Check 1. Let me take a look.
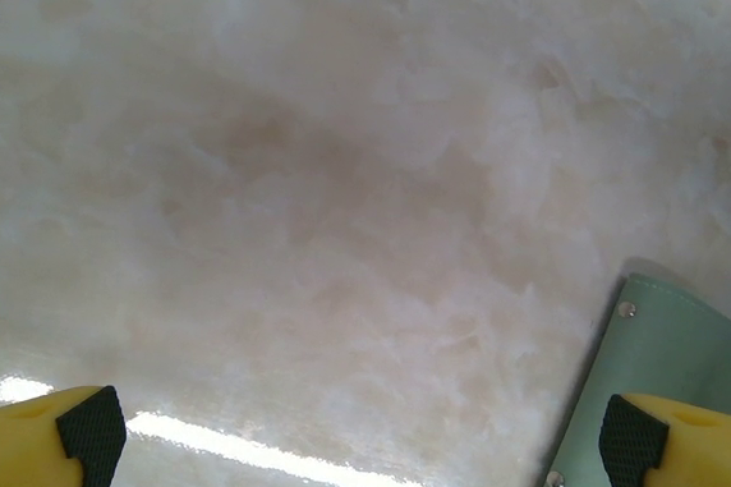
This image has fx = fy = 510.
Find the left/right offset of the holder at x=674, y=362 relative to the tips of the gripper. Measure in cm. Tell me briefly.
Just about 12.4 centimetres right.
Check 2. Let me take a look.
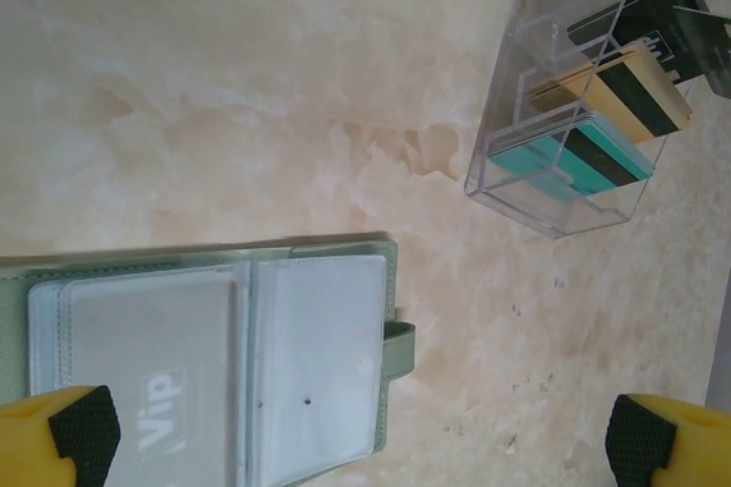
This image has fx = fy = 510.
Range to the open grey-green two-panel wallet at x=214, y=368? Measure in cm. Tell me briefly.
The depth is 18.0 centimetres.
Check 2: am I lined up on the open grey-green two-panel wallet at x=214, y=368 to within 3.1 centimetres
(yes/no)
no
